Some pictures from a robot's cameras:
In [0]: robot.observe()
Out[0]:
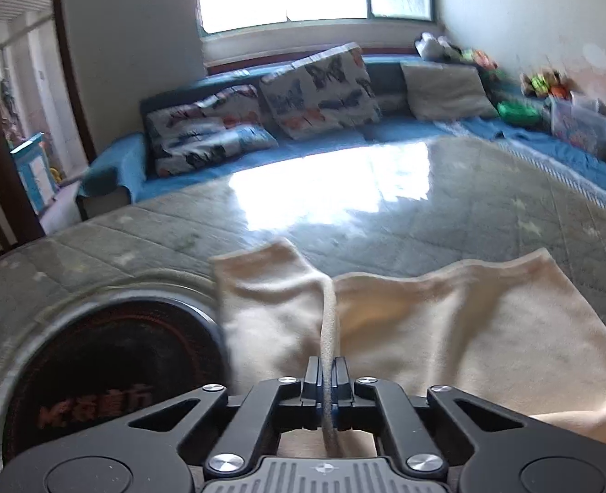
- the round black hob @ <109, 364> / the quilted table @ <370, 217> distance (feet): 0.9
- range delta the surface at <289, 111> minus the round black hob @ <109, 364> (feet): 5.0
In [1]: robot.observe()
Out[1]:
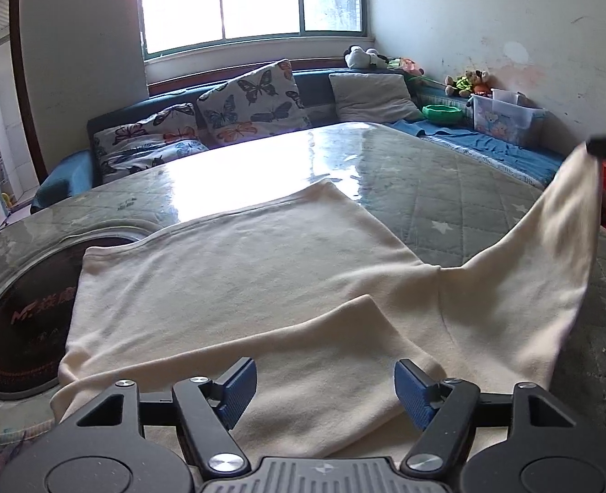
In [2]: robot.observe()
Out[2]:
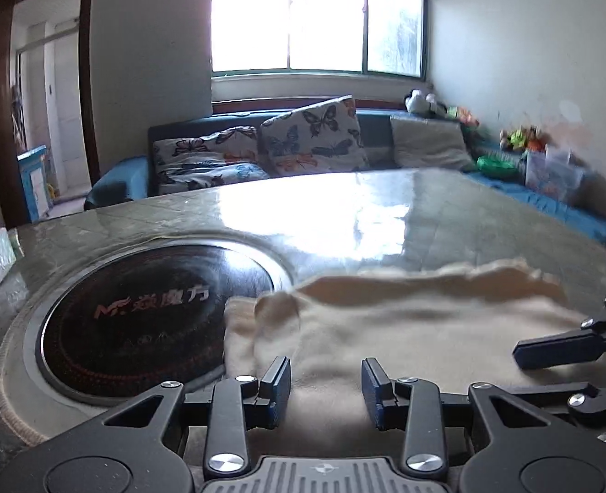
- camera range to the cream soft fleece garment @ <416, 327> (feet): 0.7
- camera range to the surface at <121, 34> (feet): 5.1
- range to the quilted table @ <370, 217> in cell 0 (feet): 1.2
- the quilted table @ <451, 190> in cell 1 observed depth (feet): 1.3
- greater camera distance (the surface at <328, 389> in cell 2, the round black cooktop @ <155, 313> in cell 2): round black cooktop @ <155, 313> in cell 2
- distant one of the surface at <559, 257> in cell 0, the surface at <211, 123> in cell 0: surface at <211, 123> in cell 0
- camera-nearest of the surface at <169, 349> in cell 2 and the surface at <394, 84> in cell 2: surface at <169, 349> in cell 2
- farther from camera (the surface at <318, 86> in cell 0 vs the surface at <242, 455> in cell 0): surface at <318, 86> in cell 0
